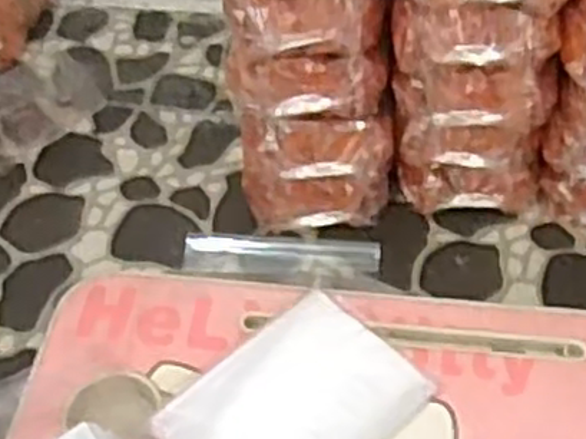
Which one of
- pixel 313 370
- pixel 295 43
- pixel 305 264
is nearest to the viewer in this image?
pixel 313 370

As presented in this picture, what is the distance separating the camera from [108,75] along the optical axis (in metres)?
1.039

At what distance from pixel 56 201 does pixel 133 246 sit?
94mm

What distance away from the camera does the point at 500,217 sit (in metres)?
0.893

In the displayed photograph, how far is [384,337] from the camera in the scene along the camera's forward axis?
776mm

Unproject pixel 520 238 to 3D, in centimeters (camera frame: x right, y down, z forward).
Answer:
(21.0, 1.8, 87.5)

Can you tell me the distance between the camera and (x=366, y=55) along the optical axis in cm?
79.5

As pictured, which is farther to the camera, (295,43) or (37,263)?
(37,263)

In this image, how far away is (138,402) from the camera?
73.6 centimetres

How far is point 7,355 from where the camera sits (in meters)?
0.821

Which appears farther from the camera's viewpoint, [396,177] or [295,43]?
[396,177]

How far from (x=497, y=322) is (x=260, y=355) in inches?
7.84

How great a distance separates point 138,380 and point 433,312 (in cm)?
24.2

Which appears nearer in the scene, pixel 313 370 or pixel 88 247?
pixel 313 370

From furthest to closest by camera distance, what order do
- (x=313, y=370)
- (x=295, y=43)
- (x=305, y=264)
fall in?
1. (x=305, y=264)
2. (x=295, y=43)
3. (x=313, y=370)

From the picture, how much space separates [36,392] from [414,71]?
38.7 cm

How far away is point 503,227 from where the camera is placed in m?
0.890

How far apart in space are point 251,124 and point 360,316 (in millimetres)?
192

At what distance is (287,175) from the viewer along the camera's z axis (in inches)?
33.05

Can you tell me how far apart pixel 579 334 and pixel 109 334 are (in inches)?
14.84

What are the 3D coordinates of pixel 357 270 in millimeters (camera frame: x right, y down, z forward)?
(58, 46, 859)

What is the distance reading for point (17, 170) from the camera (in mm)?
958

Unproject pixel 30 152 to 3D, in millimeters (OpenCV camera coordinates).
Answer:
(-258, -65, 970)
